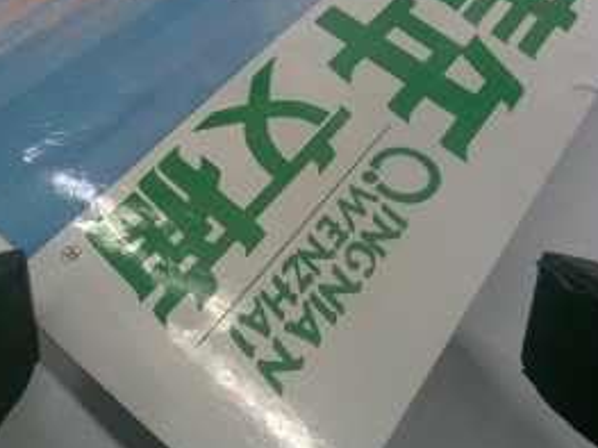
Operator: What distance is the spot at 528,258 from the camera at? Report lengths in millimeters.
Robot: about 126 mm
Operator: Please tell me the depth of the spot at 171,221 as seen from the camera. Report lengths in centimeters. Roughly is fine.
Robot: about 9 cm
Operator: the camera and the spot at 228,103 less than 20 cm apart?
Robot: yes
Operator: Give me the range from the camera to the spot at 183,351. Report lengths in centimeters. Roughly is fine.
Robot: about 8 cm
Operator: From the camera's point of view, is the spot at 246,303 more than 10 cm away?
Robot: no
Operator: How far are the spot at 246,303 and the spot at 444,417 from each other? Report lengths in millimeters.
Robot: about 48 mm
